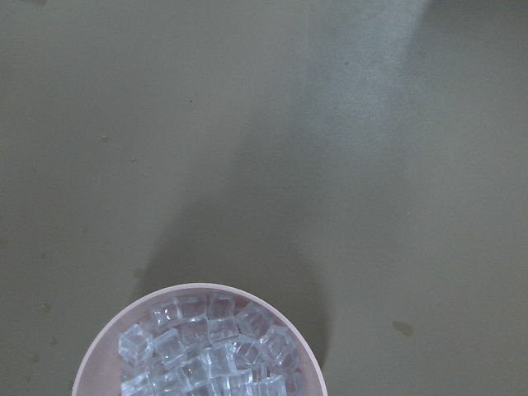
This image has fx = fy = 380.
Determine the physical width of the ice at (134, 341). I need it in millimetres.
30 mm

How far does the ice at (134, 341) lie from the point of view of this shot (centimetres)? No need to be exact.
33 cm

